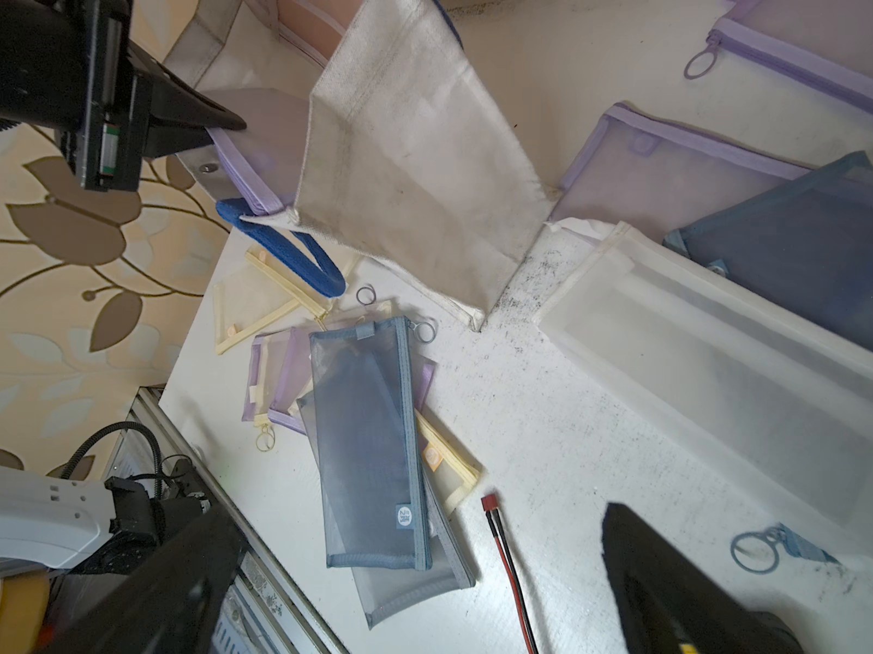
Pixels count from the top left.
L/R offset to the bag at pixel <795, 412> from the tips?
right by 0.237 meters
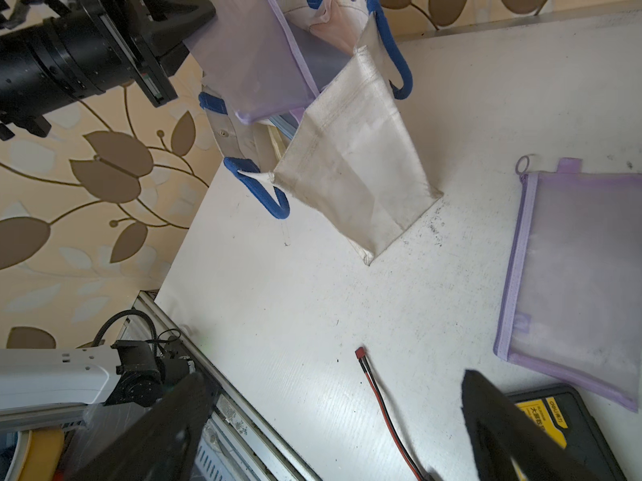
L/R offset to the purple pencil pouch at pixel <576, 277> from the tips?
right by 0.276 meters
